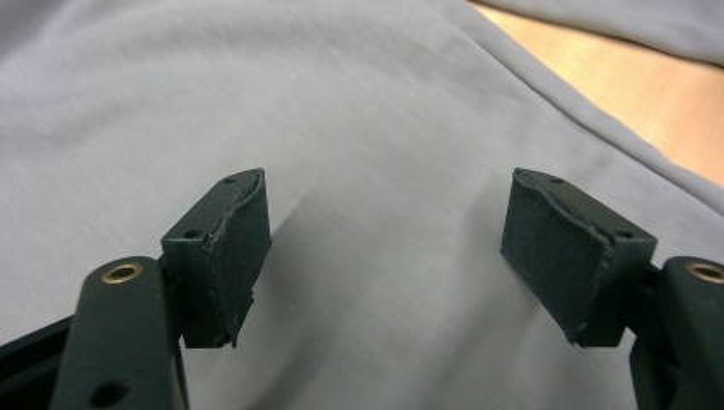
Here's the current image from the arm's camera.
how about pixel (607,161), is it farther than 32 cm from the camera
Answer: No
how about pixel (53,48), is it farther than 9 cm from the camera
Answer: Yes
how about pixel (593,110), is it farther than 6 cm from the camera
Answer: Yes
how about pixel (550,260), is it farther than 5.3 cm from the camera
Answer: Yes
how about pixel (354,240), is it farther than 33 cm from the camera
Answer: No
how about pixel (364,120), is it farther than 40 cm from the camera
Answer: No
